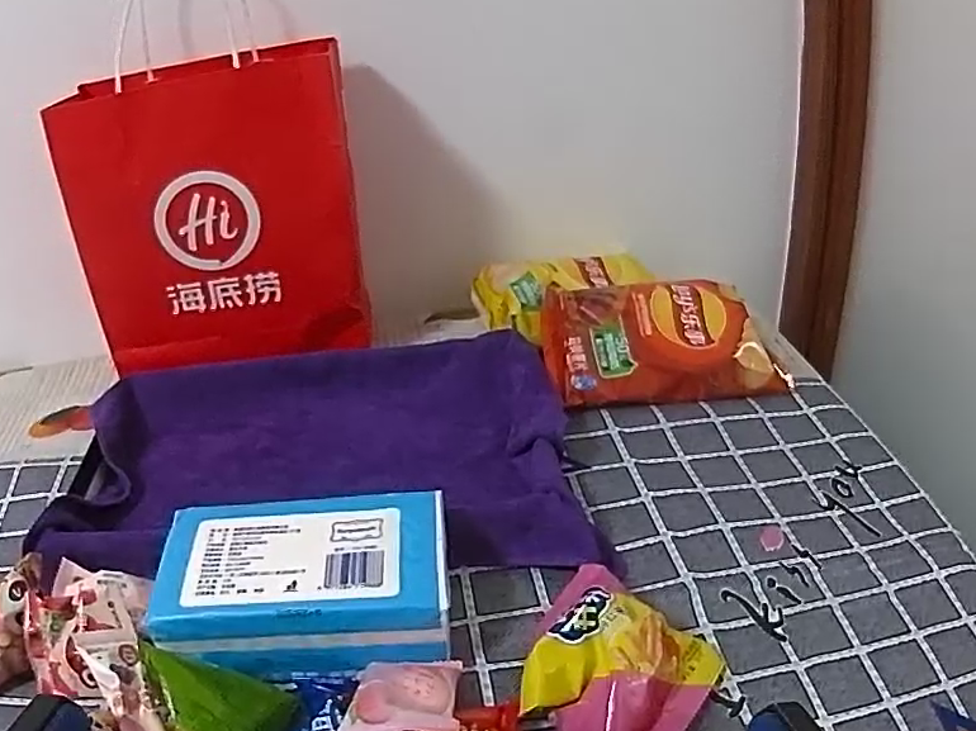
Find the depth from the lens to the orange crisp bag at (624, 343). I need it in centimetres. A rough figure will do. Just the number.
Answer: 58
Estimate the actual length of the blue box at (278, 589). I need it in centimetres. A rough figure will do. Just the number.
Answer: 16
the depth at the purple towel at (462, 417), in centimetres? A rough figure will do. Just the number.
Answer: 58
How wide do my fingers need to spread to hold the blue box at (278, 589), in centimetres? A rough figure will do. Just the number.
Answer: 10
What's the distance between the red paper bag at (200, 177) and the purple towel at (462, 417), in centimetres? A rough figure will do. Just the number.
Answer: 27
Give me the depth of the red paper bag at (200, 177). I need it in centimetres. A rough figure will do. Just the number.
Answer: 54
